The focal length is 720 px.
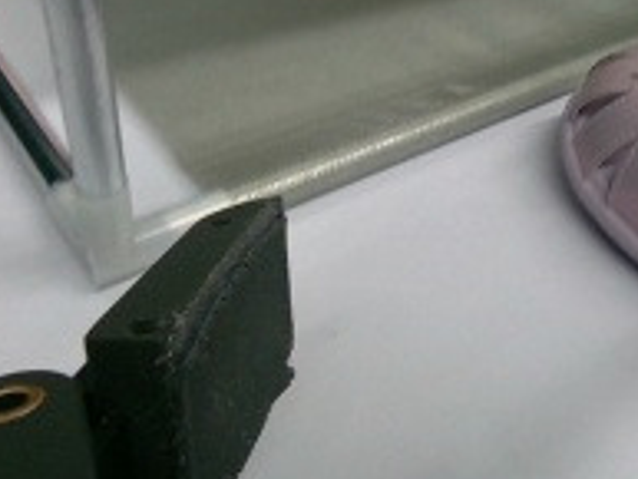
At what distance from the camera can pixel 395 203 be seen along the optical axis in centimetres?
20.7

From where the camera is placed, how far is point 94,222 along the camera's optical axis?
16.7cm

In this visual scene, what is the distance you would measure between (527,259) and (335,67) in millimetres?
98

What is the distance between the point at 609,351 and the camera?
17.3cm

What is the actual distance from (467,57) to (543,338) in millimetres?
122

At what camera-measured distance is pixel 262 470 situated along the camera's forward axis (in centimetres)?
15.2

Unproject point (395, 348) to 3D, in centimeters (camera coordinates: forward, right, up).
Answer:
(17.3, 1.9, -2.6)

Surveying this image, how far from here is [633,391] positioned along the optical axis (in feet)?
0.544

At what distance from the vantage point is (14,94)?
0.217 m

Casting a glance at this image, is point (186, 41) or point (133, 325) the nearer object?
point (133, 325)

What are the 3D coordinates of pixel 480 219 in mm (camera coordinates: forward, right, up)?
(204, 47, 6)

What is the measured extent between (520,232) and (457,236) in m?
0.019

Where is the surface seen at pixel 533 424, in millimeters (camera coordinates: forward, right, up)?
(159, 49, -42)

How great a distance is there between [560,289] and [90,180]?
116 millimetres

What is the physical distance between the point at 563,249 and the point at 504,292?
26 mm

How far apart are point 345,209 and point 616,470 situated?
0.321ft

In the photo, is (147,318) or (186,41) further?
(186,41)

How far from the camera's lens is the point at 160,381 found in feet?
0.235

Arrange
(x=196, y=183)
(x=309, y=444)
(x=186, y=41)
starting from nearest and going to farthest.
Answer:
(x=309, y=444)
(x=196, y=183)
(x=186, y=41)

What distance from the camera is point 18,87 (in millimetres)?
222

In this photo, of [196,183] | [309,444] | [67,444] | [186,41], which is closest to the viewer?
[67,444]

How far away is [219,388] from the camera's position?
0.267 feet

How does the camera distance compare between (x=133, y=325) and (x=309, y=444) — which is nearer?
(x=133, y=325)
